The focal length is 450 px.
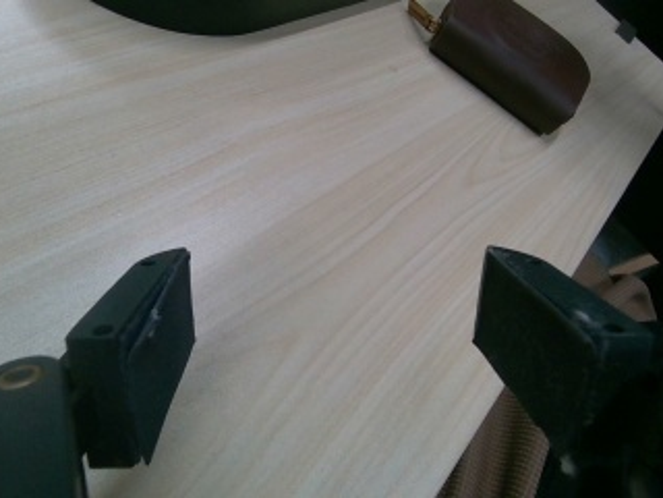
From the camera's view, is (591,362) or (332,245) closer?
(591,362)

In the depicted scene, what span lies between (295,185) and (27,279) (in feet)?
0.346

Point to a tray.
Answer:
[216,13]

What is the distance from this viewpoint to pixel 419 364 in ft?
0.584

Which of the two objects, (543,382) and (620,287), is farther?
(620,287)

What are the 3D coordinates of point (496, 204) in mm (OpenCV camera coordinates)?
(88, -24, 251)

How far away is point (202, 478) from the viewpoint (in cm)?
12.4

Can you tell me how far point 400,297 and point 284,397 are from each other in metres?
0.067

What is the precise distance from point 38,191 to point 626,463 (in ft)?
0.539

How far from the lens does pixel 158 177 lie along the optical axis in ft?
0.532

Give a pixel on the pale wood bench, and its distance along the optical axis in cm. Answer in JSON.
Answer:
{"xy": [164, 156], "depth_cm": 16.7}

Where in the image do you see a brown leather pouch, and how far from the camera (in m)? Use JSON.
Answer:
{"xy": [510, 57], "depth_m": 0.285}

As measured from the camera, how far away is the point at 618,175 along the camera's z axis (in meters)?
0.336

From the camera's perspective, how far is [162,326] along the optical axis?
8.1cm

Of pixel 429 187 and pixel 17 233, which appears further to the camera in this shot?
pixel 429 187

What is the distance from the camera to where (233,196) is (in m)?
0.174

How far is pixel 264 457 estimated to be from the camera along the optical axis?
135 millimetres

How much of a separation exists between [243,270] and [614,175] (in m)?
0.293

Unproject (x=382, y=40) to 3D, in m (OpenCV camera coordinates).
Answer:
(0.030, -0.128, 0.279)

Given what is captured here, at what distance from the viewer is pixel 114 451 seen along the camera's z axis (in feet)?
0.222
